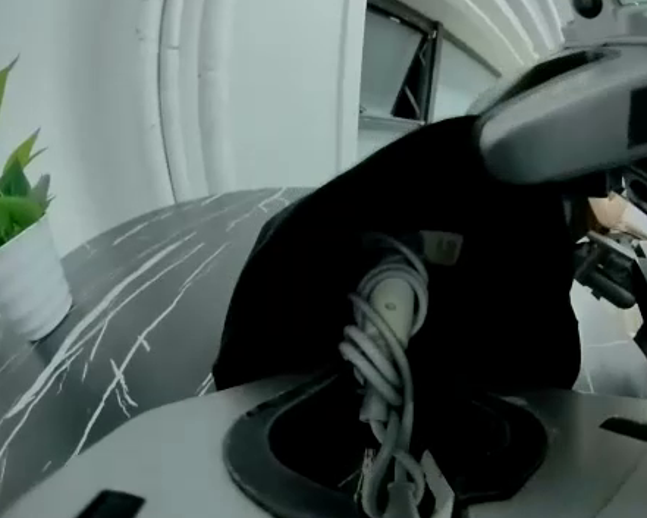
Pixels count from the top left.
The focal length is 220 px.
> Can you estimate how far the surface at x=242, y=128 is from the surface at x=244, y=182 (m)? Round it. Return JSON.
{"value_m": 0.20}
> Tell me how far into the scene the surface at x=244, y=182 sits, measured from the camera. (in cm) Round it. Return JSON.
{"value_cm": 82}
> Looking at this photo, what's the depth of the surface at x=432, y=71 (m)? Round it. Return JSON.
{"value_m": 1.23}
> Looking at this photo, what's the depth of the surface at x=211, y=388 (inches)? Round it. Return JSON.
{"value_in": 5}
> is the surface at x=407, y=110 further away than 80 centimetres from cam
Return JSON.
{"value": true}
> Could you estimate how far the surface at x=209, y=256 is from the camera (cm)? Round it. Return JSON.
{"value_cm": 26}
